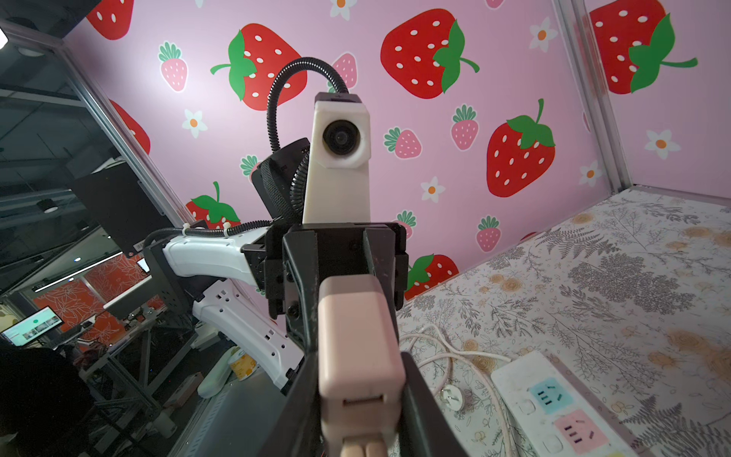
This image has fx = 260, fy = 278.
How far is the surface at (626,71) to the surface at (71,188)? In centimeters, please. Return JSON.
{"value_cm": 131.2}
Estimate the camera's range to the surface at (249,109). In centimeters, please. Return JSON.
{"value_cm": 62.6}
Okay, how far behind the surface at (486,380) does the surface at (71,188) sit? In centimeters, please. Return JSON.
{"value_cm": 26.2}
Depth comparison between the surface at (601,441) and the surface at (626,71): which is farther? Return JSON.
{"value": "surface at (626,71)"}
Compute the norm of the vector from the surface at (504,272) to the surface at (249,109). In centimeters, please. Return JSON.
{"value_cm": 70.2}
Could you estimate how far the surface at (229,99) is from the camera? In centimeters, please. Return JSON.
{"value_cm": 62.2}
